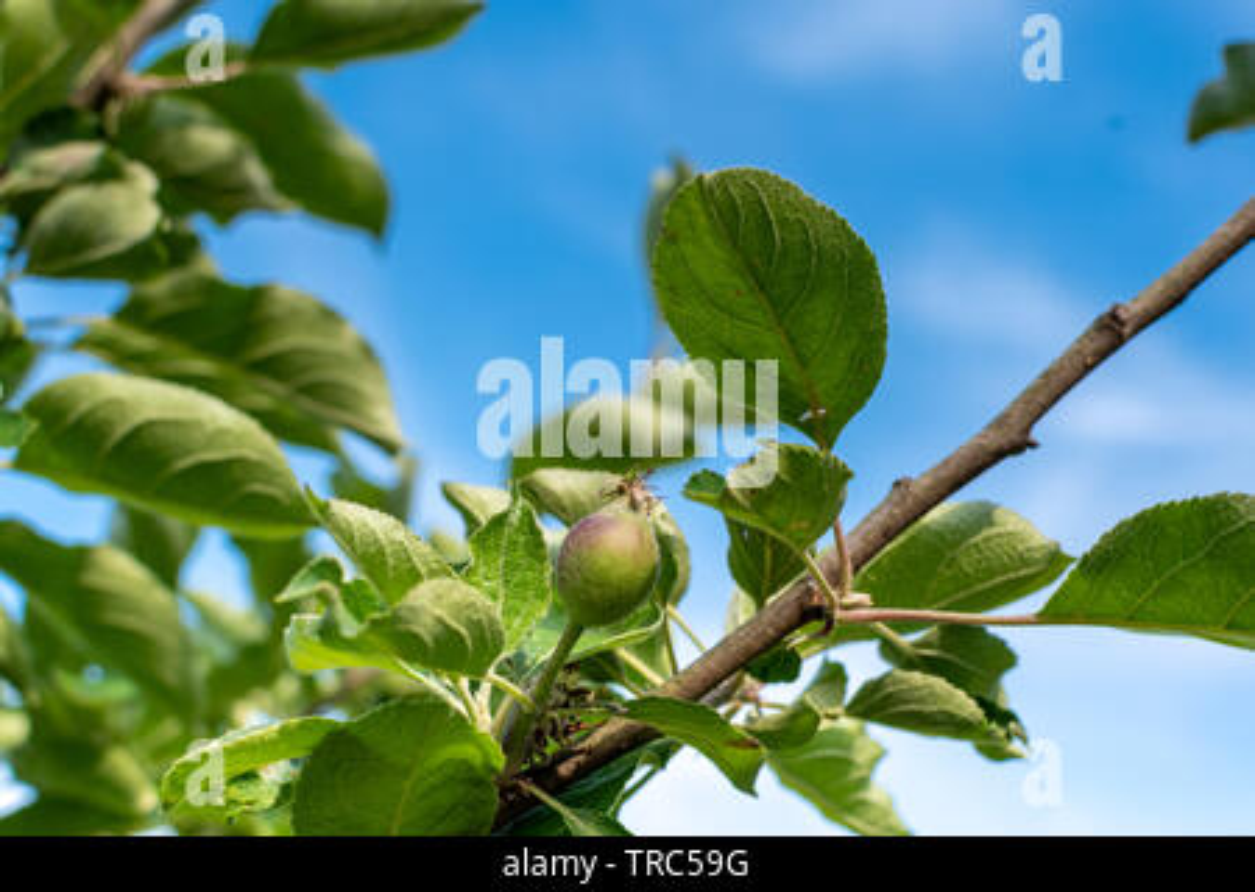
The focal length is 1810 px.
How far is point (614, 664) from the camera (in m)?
0.380
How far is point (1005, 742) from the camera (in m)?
0.391
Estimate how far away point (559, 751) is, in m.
0.338
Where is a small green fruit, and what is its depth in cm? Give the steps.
Position in the image: (606, 567)
Edges: (581, 623), (631, 511)
Span in the image = √((631 - 581)² + (623 - 511)²) = 123 px
Actual span ≈ 2.1 cm
Depth = focal length × actual span / span in the image = 1810 × 2.1 / 123 = 30.9 cm
